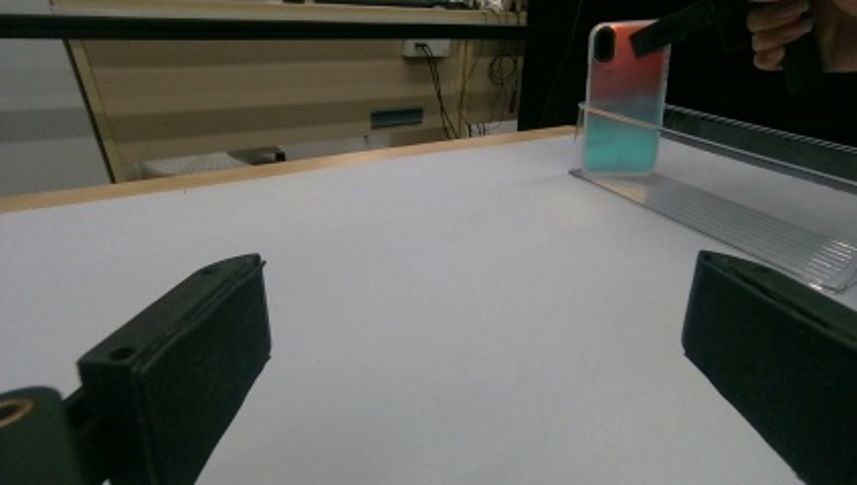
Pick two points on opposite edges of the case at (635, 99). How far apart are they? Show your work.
True size: about 7.4 cm
Edge pixels: (586, 94), (663, 102)
Apparent size = sqrt((663 - 586)^2 + (102 - 94)^2) = 77 px
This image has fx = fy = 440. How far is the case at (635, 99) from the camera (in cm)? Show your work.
Distance from the camera = focal length * true size / apparent size = 440 * 7.4 / 77 = 42.3 cm
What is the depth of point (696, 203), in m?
0.413
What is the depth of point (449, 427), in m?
0.186
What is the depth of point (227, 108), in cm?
129.3
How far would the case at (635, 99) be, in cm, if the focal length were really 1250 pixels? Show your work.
Distance from the camera = focal length * true size / apparent size = 1250 * 7.4 / 77 = 120.1 cm
